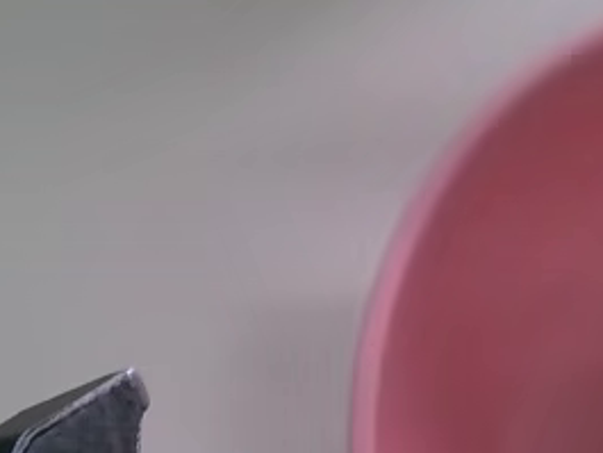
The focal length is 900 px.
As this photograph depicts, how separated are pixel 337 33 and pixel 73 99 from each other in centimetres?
4.9

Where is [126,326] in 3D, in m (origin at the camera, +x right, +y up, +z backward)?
(-0.028, -0.016, -0.144)

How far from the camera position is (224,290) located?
145 millimetres

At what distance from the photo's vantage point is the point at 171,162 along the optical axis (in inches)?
6.22

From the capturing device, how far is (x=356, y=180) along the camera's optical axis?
0.151 m

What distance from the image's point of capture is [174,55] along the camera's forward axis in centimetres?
16.7

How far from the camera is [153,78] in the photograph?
166mm

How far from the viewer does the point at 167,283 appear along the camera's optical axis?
5.79 inches

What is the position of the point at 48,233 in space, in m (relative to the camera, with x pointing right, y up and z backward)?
(-0.042, -0.001, -0.154)

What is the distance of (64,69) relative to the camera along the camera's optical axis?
16.8cm

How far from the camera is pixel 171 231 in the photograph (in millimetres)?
152

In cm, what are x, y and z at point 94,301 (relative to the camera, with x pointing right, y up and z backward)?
(-3.3, -1.2, -14.7)

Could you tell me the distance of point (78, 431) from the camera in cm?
8.7
